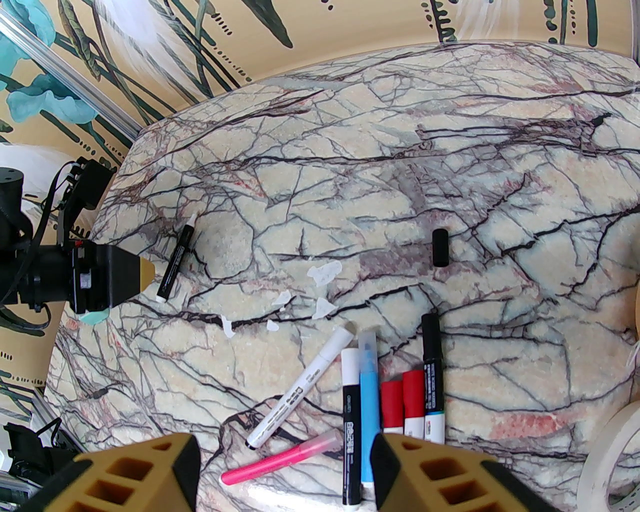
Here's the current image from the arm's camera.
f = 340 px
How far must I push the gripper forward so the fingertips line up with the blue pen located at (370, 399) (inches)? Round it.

~4 inches

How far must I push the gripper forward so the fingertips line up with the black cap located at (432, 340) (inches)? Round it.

~5 inches

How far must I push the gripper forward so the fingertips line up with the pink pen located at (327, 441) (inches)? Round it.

~4 inches

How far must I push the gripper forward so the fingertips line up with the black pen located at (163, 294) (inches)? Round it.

~12 inches

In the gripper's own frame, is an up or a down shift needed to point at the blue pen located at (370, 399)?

down

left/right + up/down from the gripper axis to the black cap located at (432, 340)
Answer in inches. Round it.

right by 4 inches, down by 3 inches

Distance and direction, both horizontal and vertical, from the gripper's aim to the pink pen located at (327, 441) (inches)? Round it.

right by 1 inch and down by 6 inches

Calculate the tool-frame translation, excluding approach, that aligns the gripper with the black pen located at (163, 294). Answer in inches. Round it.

left by 7 inches, down by 6 inches

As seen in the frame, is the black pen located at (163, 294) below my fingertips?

no

